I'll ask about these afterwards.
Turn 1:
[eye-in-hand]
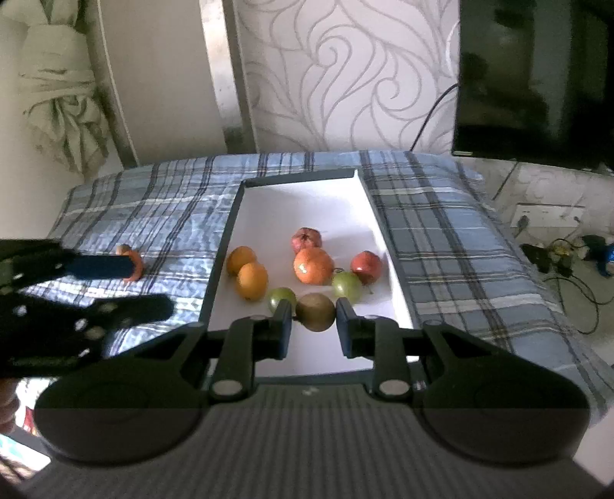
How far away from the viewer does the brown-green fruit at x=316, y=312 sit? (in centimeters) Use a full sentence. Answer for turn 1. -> Seen from the camera, the brown-green fruit at x=316, y=312 lies at a depth of 13.2 centimetres.
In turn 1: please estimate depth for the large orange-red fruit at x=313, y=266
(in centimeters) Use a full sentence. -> From where the picture was taken, the large orange-red fruit at x=313, y=266 is about 27.0 centimetres away.
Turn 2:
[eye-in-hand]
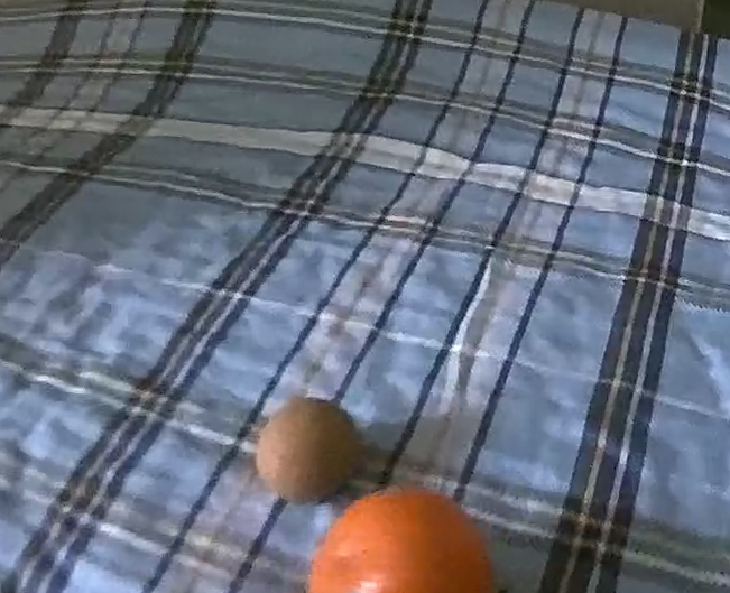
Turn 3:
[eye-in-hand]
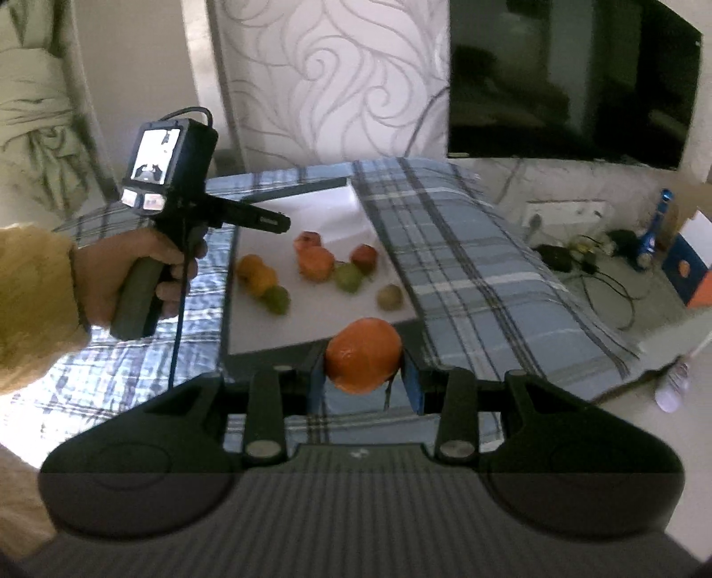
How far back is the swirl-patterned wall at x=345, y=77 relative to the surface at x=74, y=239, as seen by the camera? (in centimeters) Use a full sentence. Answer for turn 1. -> Compared with the surface at x=74, y=239, the swirl-patterned wall at x=345, y=77 is farther from the lens by 13.4 centimetres.
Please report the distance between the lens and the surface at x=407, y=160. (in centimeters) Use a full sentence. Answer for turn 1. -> In camera coordinates, the surface at x=407, y=160 has a depth of 48.5 centimetres.
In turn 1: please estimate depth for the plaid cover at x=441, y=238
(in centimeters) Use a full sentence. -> Looking through the camera, the plaid cover at x=441, y=238 is about 33.2 centimetres away.
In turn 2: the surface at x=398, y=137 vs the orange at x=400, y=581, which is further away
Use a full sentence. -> Between the surface at x=398, y=137 and the orange at x=400, y=581, the one lying at greater depth is the surface at x=398, y=137.
